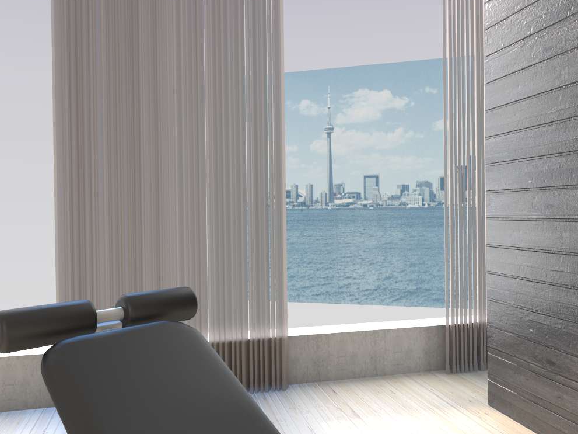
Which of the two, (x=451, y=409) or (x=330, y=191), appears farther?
(x=330, y=191)

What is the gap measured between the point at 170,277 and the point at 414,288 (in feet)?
98.0

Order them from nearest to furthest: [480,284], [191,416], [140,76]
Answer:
1. [191,416]
2. [140,76]
3. [480,284]

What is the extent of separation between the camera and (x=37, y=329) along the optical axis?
3.28ft

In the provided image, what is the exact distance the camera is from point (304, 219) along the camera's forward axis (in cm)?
3286

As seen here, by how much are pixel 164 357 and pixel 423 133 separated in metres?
31.3

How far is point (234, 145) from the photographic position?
8.60 ft

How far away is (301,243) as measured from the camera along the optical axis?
108 ft

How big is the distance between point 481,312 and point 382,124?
29.5 m

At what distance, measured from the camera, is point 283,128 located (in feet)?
8.89

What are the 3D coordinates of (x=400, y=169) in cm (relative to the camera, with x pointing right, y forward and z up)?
(671, 3114, 285)

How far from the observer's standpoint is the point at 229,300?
2652mm

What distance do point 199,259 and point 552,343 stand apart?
5.28 feet

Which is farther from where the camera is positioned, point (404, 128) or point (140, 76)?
point (404, 128)

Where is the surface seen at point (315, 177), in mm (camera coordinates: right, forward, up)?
(1656, 32646, 2468)

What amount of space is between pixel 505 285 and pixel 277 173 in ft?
4.00

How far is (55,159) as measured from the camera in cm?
242

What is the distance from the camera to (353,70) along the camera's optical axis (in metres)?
31.9

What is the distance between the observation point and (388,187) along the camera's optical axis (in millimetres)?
31355

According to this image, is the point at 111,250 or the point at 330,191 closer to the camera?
the point at 111,250

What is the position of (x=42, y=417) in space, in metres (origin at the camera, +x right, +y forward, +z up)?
(-1.13, 2.38, -0.92)

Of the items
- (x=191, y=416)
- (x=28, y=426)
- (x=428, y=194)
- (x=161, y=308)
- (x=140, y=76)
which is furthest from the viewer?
(x=428, y=194)

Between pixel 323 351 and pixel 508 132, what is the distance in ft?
4.77
